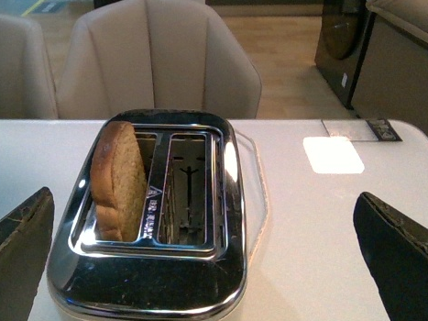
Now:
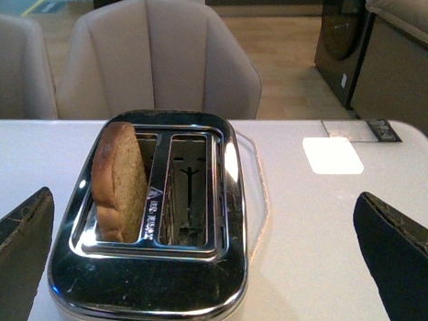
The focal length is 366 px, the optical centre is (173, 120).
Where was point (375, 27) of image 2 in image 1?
[375, 26]
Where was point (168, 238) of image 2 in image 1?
[167, 238]
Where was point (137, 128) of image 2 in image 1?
[136, 128]
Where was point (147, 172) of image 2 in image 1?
[146, 172]
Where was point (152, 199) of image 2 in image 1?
[151, 198]
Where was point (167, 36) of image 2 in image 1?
[167, 35]
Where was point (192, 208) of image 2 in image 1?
[191, 207]
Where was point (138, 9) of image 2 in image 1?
[138, 9]
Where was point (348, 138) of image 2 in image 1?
[349, 138]
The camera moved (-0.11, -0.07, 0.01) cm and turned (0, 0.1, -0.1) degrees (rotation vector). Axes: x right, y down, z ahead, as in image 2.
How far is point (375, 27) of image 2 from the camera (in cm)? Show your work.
In image 1: (375, 26)
Lens distortion: small
Without the rotation = (375, 26) rotated by (0, -0.1, 0.1) degrees = (374, 26)
Parallax in x = 374 - 375 = -1 px, too small to triangulate
Depth: about 180.4 cm
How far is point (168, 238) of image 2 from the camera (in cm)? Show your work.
In image 1: (167, 238)
Lens distortion: small
Without the rotation = (167, 238) rotated by (0, -0.1, 0.1) degrees = (166, 238)
Parallax in x = 166 - 168 = -2 px, too small to triangulate
Depth: about 32.9 cm
